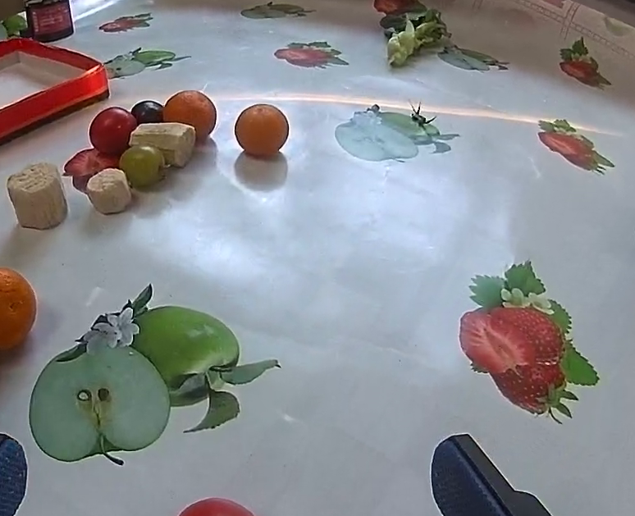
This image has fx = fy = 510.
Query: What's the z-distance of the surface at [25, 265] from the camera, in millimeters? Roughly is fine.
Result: Roughly 230 millimeters
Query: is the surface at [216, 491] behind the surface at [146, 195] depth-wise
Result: No
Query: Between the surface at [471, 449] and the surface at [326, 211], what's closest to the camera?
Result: The surface at [471, 449]
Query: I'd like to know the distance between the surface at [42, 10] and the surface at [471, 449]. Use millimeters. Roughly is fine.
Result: Roughly 639 millimeters
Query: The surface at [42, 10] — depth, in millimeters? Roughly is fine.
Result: Roughly 498 millimeters
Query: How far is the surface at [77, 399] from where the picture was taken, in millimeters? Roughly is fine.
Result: Roughly 178 millimeters
